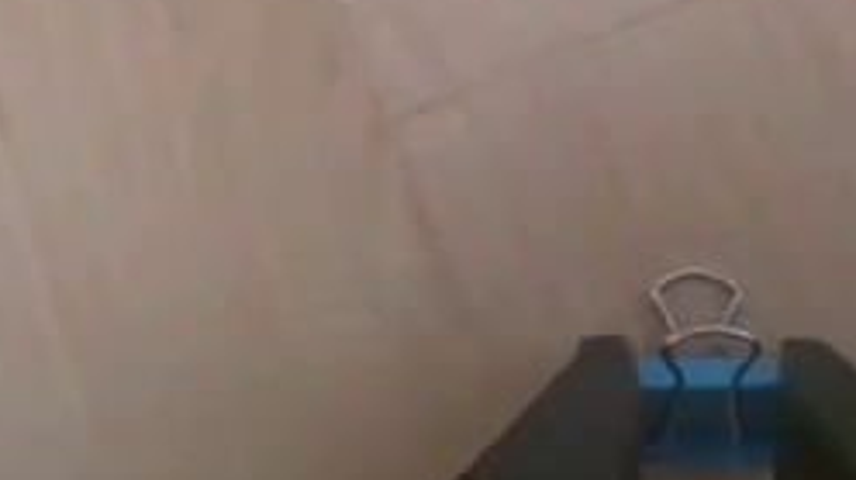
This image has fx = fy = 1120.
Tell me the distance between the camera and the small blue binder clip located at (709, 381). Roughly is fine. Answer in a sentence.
In this image, the depth of the small blue binder clip located at (709, 381) is roughly 102 mm.
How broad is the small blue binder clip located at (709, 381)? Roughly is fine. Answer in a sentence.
To grasp the small blue binder clip located at (709, 381), the gripper must open about 13 mm.
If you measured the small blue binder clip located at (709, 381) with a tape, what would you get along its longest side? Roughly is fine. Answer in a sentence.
Along its longest axis, the small blue binder clip located at (709, 381) measures 19 mm.
